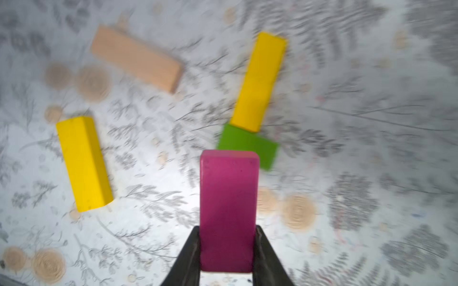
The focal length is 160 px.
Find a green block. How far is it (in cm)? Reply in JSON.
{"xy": [237, 139], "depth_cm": 16.4}
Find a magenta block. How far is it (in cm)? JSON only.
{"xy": [229, 169], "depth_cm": 7.9}
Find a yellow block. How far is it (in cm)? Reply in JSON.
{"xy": [81, 152], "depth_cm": 16.8}
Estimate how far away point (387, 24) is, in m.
0.172
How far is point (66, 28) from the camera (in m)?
0.177
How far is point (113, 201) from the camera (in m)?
0.184
